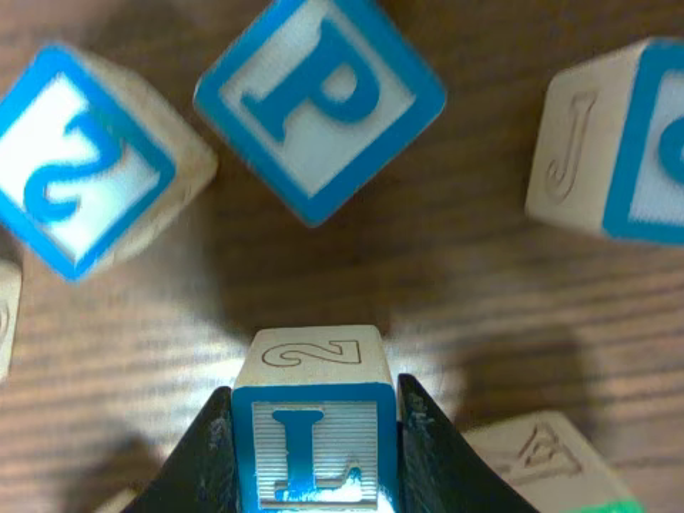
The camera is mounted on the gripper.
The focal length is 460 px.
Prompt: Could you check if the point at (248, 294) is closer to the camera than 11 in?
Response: yes

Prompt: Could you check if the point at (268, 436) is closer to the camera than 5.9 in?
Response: yes

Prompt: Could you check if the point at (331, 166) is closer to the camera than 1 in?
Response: no

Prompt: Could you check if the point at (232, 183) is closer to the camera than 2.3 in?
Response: no

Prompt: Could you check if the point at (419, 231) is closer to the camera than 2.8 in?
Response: no

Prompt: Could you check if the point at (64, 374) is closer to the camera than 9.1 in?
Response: yes

